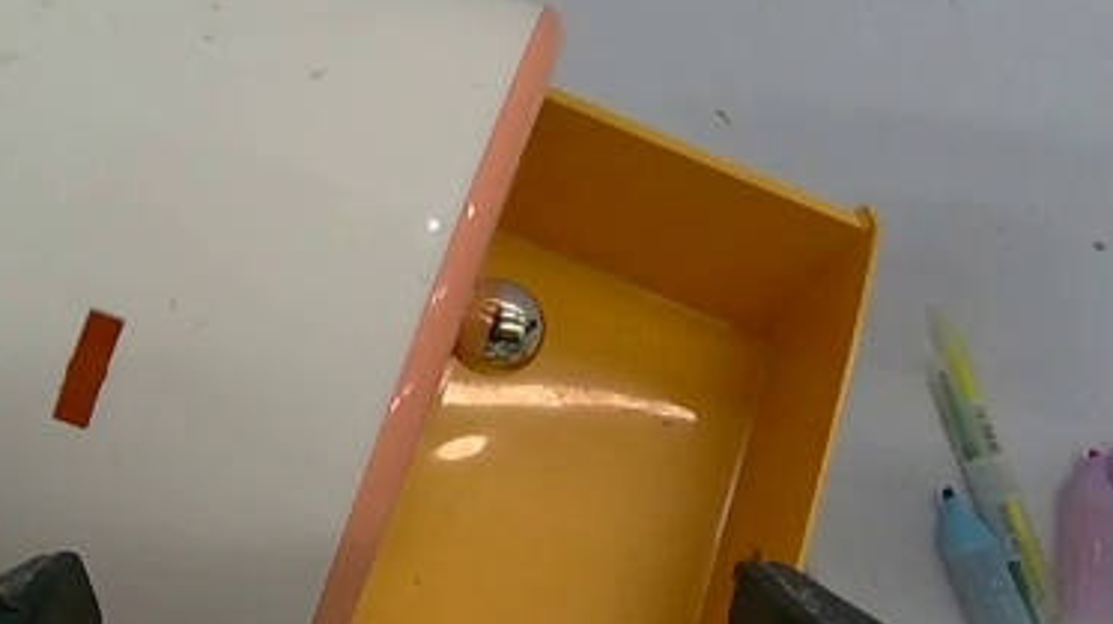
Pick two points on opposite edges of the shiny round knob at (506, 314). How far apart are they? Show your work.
Actual span ≈ 2.1 cm
Endpoints: (492, 370), (514, 283)
Span in pixels = √((514 - 492)² + (370 - 283)²) = 90 px
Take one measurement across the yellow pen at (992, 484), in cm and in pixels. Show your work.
Actual span ≈ 14.9 cm
Endpoints: (929, 313), (1041, 615)
Span in pixels = √((1041 - 929)² + (615 - 313)²) = 322 px
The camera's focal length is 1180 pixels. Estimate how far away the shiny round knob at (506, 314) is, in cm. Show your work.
Distance = focal length · actual span / span in pixels = 1180 · 2.1 / 90 = 27.5 cm
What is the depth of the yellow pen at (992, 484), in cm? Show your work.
Distance = focal length · actual span / span in pixels = 1180 · 14.9 / 322 = 54.6 cm
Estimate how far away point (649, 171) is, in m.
0.363
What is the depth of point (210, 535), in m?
0.224
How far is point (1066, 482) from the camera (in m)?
0.538
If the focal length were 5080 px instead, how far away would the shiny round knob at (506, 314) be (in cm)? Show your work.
Distance = focal length · actual span / span in pixels = 5080 · 2.1 / 90 = 118.5 cm
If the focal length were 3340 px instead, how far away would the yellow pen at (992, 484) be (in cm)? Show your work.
Distance = focal length · actual span / span in pixels = 3340 · 14.9 / 322 = 154.6 cm
